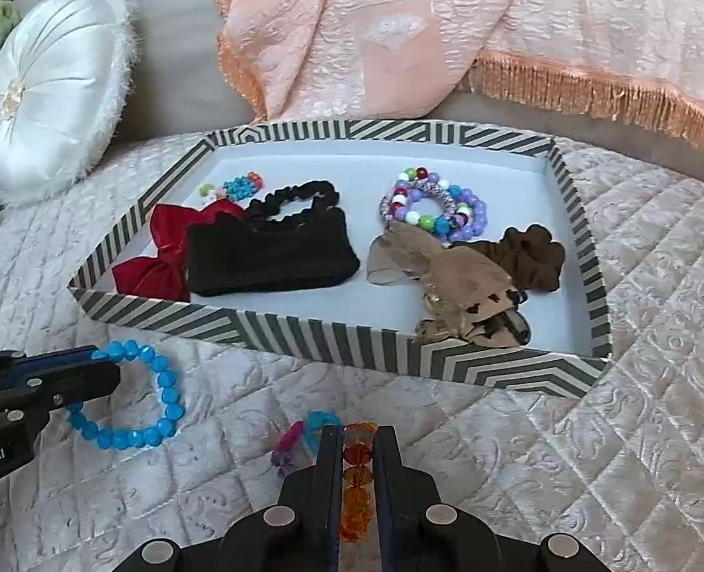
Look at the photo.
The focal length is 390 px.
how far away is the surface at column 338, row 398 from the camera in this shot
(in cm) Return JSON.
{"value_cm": 18.6}
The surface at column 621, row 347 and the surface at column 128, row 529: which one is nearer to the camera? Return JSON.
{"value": "surface at column 128, row 529"}
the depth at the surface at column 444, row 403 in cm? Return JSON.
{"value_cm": 17.8}
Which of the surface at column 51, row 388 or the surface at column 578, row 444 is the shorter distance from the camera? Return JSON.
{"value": "surface at column 51, row 388"}
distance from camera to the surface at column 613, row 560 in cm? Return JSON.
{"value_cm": 10.8}
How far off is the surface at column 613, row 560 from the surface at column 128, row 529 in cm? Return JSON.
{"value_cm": 22.3}
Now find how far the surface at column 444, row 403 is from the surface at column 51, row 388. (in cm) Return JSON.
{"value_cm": 18.1}
